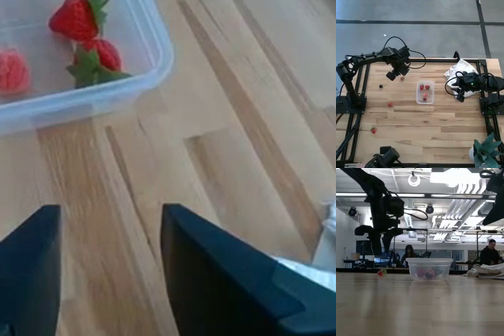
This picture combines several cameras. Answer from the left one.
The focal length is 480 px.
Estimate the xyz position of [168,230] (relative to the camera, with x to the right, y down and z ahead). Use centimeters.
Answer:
(0.0, 1.3, 9.9)

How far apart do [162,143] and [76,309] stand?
0.387ft

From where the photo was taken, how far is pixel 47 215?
96 mm

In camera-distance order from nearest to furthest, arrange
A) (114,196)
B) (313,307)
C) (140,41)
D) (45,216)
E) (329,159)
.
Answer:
1. (313,307)
2. (45,216)
3. (114,196)
4. (140,41)
5. (329,159)

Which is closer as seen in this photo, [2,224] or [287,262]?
[2,224]

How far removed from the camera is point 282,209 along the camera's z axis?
1.036 ft

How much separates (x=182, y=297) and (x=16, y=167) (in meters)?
0.21

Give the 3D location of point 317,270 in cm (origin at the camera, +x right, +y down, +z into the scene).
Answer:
(7.9, 5.6, 28.3)

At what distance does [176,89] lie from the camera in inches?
13.17

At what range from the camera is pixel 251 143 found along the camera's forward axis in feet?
1.09

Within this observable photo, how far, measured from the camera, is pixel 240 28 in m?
0.37

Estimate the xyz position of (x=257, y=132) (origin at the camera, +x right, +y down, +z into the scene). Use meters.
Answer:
(0.058, -0.024, 0.337)

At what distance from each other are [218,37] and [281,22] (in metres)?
0.06

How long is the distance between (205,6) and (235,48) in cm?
4.4

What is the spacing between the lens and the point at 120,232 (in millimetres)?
280

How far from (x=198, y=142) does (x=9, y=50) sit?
13.8 cm

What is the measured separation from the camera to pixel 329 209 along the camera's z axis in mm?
323

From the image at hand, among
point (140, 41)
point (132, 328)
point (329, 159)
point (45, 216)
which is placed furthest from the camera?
point (329, 159)

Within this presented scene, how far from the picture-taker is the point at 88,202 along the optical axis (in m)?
0.28

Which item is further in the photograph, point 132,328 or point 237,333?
point 132,328

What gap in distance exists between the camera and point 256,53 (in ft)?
1.20

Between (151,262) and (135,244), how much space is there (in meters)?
0.01

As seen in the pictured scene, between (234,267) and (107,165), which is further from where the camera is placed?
(107,165)
